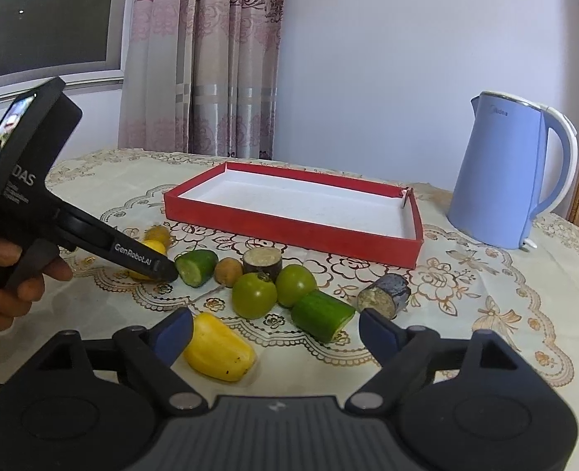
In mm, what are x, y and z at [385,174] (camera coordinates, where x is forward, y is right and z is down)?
(1159, 378, -239)

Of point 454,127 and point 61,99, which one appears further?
point 454,127

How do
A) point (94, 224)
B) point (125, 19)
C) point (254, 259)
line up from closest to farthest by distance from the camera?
1. point (94, 224)
2. point (254, 259)
3. point (125, 19)

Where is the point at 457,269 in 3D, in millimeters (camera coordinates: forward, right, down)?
(326, 199, 39)

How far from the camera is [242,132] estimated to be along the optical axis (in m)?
1.183

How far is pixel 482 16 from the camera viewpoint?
0.680 metres

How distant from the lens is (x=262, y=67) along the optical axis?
3.734 ft

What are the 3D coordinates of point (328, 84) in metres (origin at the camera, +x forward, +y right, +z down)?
(1.169, 0.167, -0.626)

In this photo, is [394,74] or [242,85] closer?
[394,74]

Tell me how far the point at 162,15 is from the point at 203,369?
1.023m

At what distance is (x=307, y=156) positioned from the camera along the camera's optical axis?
1344mm

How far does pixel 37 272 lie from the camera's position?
0.151 m

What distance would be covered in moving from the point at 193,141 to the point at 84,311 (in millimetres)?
903

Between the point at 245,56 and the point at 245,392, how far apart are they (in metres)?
1.176

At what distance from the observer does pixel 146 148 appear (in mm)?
904

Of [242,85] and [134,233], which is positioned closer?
[134,233]

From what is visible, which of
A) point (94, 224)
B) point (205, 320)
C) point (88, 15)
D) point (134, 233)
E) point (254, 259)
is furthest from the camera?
point (88, 15)

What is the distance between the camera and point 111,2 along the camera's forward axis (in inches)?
29.14

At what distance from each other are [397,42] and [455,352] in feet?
3.883

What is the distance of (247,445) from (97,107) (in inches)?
46.58

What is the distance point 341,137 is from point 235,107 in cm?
44.4

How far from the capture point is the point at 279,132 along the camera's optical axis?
1.389 metres

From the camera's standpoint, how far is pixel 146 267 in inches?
7.60
